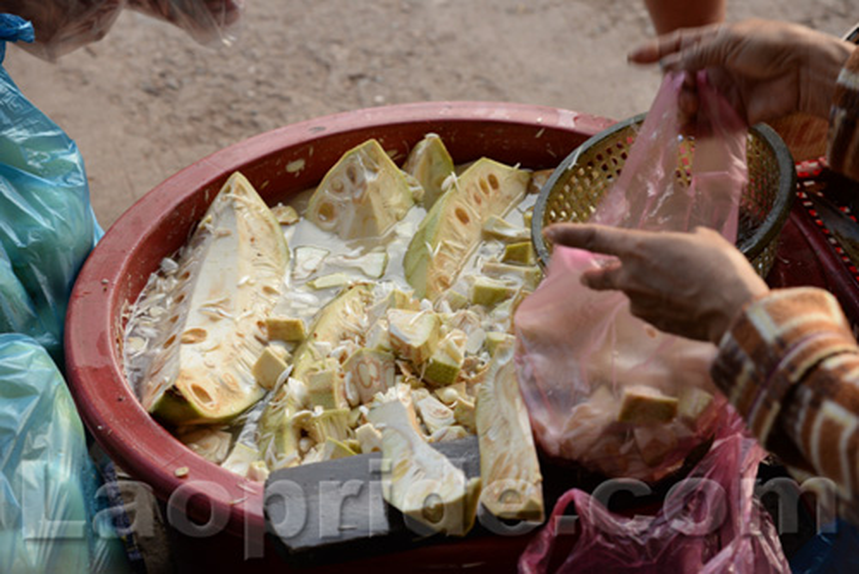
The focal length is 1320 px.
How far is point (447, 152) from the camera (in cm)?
135.6
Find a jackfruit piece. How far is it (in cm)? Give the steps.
Position in the image: (219, 311)
Edges: (186, 423), (251, 186)
Apparent size = √((251 − 186)² + (423 − 186)²) = 246 px
True size ≈ 22.1 cm
Distance from the camera = focal length × true size / apparent size = 1320 × 22.1 / 246 = 118.6 cm
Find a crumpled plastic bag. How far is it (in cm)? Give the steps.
Position in the image: (600, 325)
Edges: (586, 466), (703, 78)
Apparent size = √((703 − 586)² + (466 − 78)²) = 405 px
True size ≈ 30.9 cm
Distance from the camera = focal length × true size / apparent size = 1320 × 30.9 / 405 = 100.7 cm
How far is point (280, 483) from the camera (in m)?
0.986
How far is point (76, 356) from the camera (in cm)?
111.2
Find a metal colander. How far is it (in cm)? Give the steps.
Position in the image: (610, 160)
Edges: (545, 184), (792, 191)
Apparent size = √((792 − 545)² + (191 − 184)²) = 247 px
True size ≈ 21.6 cm
Distance from the camera = focal length × true size / apparent size = 1320 × 21.6 / 247 = 115.4 cm
